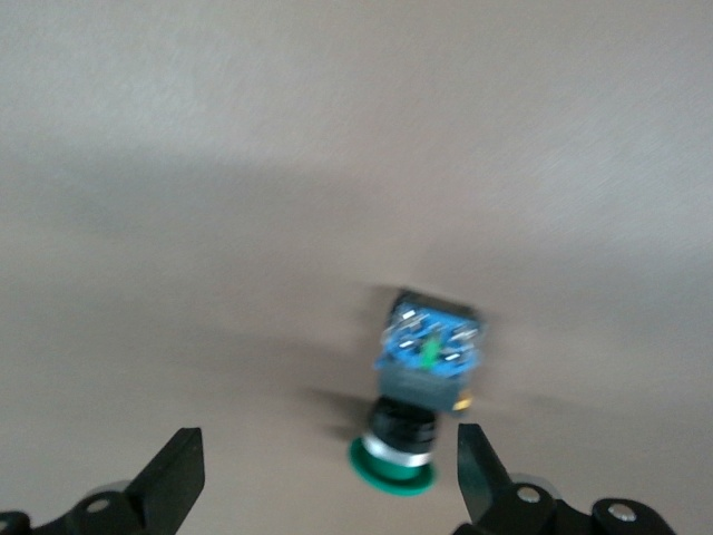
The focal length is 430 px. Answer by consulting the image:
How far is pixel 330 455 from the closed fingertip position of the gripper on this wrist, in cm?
4.6

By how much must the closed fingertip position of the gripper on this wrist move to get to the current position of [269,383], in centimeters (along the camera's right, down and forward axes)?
(-3.2, -1.1, 3.5)

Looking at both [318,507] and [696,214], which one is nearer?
[696,214]

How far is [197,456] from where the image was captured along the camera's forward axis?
0.145 m

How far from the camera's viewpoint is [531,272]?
0.177 metres

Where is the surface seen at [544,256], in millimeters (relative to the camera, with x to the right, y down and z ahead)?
(75, -6, 175)

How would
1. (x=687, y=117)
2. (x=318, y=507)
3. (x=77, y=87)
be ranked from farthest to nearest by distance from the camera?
(x=318, y=507) > (x=77, y=87) > (x=687, y=117)

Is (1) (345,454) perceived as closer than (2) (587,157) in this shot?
No

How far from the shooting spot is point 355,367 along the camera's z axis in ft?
0.633

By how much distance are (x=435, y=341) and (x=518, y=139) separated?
8.4 cm

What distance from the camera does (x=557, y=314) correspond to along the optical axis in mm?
179

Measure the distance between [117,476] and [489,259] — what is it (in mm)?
212

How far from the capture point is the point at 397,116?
0.555 feet

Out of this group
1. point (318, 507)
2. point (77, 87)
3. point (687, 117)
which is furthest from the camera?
point (318, 507)

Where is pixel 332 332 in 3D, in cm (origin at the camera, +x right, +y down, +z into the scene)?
(-1.2, 2.7, 19.1)

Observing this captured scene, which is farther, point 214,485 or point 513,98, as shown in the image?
point 214,485

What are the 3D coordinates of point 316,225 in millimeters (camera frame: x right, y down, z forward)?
(-18, -20, 181)

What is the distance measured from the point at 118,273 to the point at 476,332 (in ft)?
0.520

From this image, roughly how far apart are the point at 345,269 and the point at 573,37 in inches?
4.83

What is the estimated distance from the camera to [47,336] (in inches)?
8.09

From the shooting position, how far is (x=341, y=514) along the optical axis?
21.0 centimetres

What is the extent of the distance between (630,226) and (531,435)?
0.098 metres

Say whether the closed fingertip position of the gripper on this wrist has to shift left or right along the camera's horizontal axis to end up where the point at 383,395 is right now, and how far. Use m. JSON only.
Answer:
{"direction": "right", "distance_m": 0.020}

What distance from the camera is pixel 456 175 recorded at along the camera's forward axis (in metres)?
0.172

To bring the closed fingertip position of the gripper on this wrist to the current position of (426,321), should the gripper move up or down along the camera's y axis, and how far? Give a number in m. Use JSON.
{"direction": "up", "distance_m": 0.044}

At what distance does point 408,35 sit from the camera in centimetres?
16.3

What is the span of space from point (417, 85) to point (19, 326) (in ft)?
0.702
